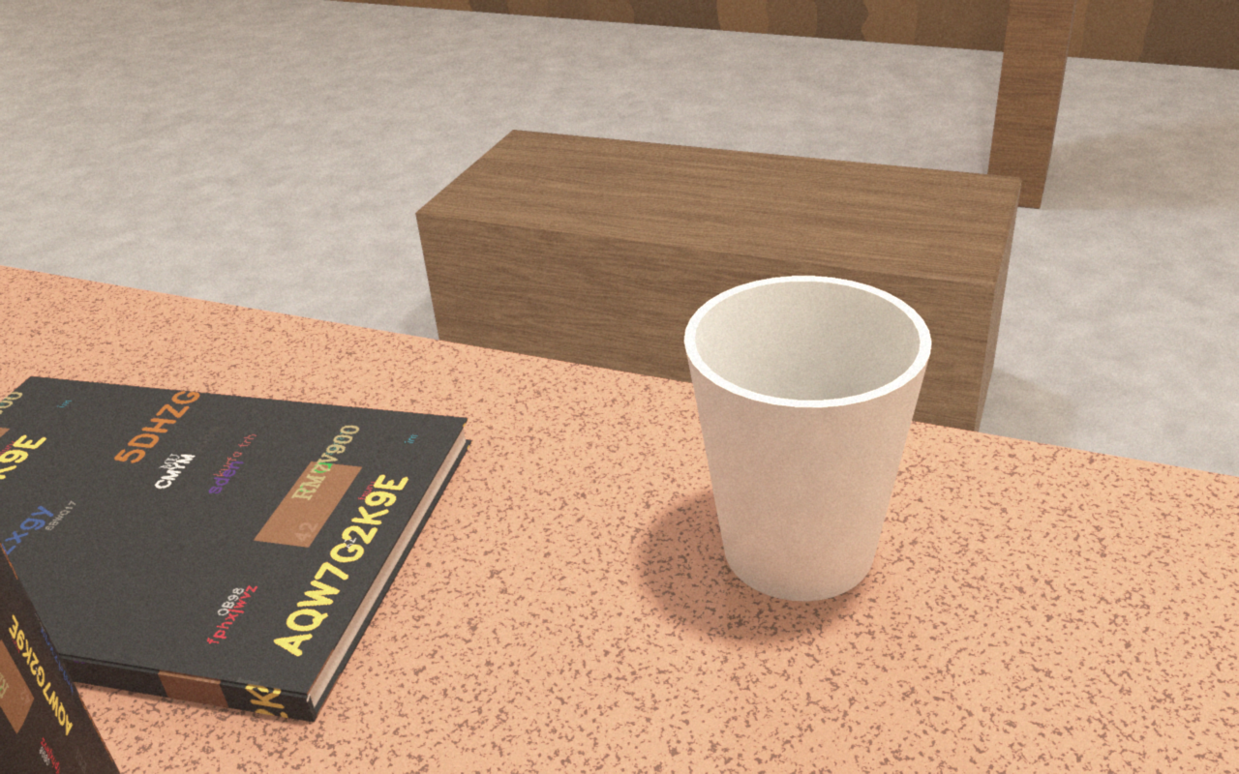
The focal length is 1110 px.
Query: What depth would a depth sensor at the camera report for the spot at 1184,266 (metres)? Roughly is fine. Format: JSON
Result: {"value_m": 1.95}
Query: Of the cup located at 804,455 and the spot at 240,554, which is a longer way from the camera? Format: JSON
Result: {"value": "spot at 240,554"}
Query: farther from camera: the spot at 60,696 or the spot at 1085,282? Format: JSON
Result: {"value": "spot at 1085,282"}
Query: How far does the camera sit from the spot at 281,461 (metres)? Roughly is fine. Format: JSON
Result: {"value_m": 0.42}
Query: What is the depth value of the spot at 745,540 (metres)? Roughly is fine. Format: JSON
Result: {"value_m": 0.35}
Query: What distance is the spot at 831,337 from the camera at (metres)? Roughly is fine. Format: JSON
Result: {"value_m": 0.36}
